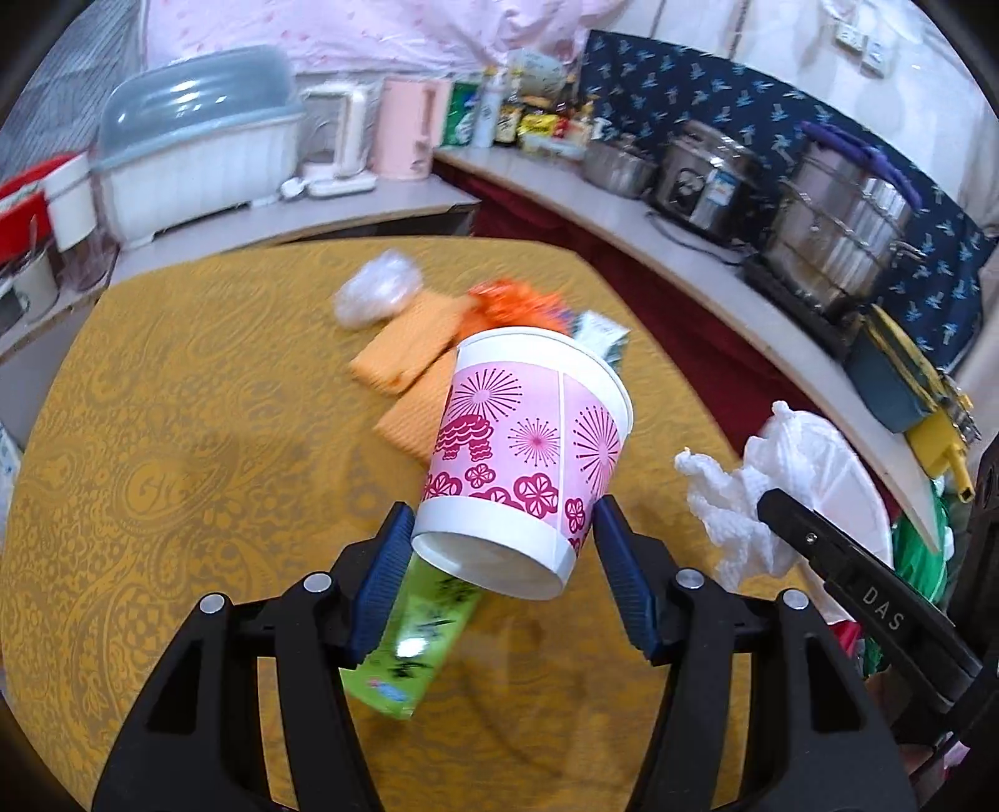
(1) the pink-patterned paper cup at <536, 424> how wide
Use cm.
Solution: 5.7
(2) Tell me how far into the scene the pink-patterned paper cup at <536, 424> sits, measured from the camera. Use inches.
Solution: 4.5
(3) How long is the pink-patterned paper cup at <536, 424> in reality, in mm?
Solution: 91
